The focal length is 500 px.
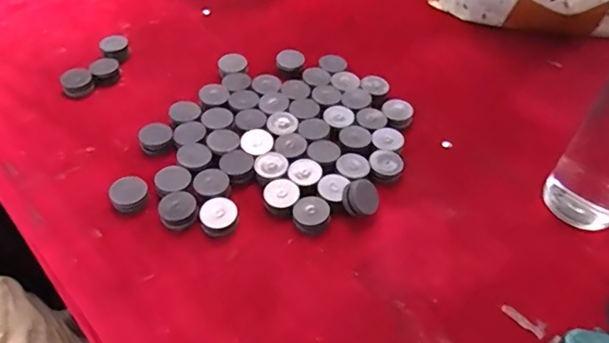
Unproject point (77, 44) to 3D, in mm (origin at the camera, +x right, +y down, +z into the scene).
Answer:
(-287, -160, 628)

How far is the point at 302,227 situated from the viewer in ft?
1.495

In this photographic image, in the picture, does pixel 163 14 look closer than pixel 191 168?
No

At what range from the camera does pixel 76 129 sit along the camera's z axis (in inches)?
21.39

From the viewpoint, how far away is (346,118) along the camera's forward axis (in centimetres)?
54.0

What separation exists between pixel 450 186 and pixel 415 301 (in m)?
0.135

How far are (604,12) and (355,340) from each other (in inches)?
20.14

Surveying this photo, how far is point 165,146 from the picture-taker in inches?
20.13

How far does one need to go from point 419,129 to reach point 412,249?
6.31 inches

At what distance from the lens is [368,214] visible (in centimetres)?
46.1

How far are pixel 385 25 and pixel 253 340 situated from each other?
49.1cm

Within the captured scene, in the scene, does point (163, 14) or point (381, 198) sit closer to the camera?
point (381, 198)

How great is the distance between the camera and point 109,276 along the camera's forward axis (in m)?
0.413

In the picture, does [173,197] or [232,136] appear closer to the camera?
[173,197]

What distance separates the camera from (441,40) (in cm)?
69.8

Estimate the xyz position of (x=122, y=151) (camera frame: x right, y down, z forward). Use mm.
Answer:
(-191, -20, 520)

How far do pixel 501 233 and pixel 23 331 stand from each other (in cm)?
61.2

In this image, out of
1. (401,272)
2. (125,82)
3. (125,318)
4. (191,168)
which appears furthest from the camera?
(125,82)

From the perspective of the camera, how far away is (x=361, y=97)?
561mm

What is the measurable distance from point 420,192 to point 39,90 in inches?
17.22

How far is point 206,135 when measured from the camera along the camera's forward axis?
51.3 centimetres

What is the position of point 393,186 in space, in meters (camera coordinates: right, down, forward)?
(0.086, 0.014, 0.486)

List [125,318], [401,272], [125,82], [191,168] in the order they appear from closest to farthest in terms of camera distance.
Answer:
[125,318] < [401,272] < [191,168] < [125,82]
